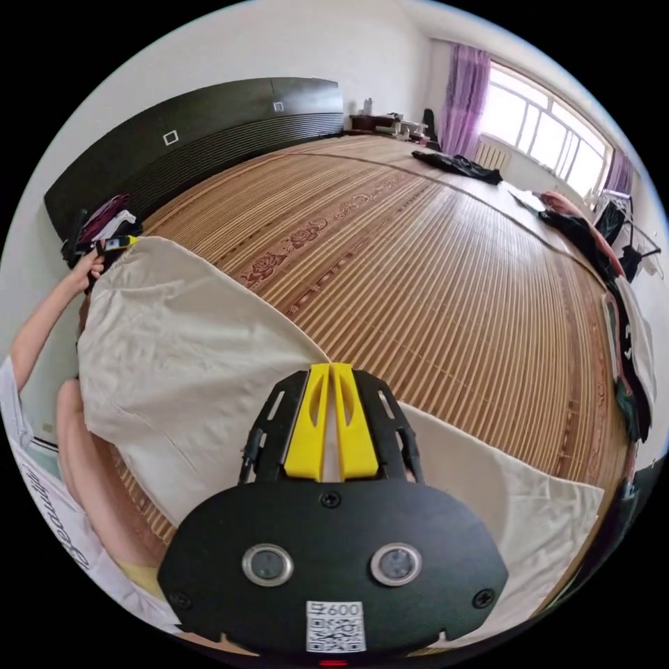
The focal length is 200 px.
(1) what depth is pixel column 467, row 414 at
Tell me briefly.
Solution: 155 millimetres.
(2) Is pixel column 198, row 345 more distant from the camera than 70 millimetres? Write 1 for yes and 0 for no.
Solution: 1
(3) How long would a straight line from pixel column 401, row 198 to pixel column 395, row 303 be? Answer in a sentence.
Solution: I get 299 millimetres.
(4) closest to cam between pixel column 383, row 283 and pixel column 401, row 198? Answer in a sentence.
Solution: I'd say pixel column 383, row 283.
